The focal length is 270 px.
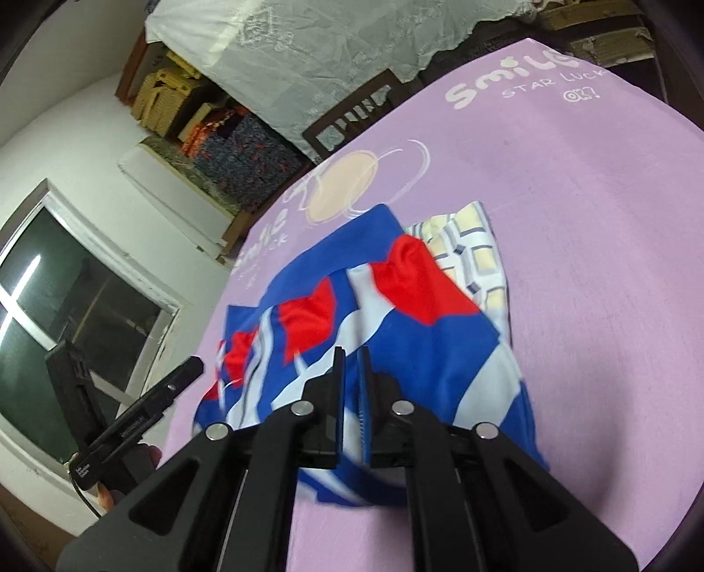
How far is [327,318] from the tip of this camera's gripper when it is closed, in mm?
60

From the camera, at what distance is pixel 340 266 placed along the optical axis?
218 mm

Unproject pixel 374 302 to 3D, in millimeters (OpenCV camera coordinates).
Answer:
(16, 9, 170)

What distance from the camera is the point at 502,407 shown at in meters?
0.10

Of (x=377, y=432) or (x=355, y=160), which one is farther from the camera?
(x=355, y=160)

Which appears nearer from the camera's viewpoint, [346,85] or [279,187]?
[346,85]

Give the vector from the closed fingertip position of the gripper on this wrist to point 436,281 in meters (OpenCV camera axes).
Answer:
(0.052, -0.041, 0.027)

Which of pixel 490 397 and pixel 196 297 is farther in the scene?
pixel 196 297

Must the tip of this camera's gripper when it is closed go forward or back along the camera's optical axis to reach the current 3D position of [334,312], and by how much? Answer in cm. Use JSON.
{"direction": "forward", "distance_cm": 5.3}

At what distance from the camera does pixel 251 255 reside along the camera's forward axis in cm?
60.9

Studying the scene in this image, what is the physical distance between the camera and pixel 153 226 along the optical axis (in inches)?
43.26

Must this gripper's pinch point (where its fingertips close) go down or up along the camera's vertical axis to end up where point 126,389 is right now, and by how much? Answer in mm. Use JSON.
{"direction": "down", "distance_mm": 431}

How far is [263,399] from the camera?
0.18m

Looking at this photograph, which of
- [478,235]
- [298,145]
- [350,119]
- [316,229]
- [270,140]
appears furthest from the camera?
[270,140]

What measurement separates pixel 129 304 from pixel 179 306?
28.6 cm

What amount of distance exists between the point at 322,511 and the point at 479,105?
503 millimetres

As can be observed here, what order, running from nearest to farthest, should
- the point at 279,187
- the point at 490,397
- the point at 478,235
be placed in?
the point at 490,397
the point at 478,235
the point at 279,187

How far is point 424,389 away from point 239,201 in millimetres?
1608

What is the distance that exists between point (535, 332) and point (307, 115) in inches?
41.47

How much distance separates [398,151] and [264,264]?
0.32m

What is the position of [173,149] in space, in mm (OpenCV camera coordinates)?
(-1033, -822, 1199)

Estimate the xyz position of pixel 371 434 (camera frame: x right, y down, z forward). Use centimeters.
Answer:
(0.7, 4.3, 7.2)

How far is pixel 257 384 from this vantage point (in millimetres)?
192

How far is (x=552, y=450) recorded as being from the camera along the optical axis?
0.08m

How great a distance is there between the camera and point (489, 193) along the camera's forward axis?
210 millimetres

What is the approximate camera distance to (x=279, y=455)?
2.25 inches

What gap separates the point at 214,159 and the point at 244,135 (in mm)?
262
